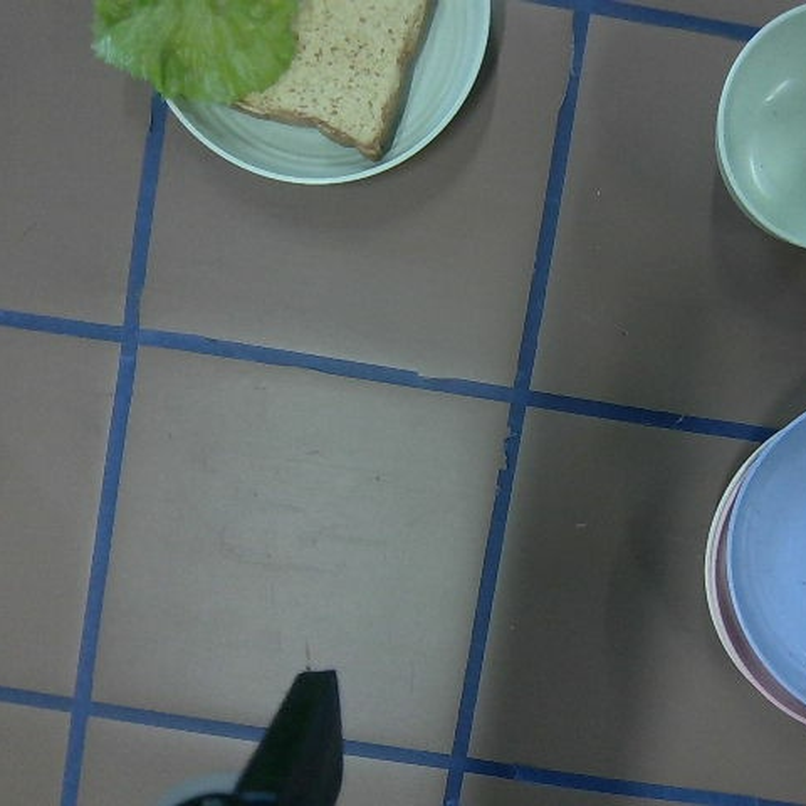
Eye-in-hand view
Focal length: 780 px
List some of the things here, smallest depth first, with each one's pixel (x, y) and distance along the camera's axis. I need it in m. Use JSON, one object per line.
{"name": "green lettuce leaf", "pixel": [219, 51], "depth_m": 0.433}
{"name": "bread slice", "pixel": [350, 71], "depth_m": 0.447}
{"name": "pale green plate", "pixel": [450, 59], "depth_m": 0.459}

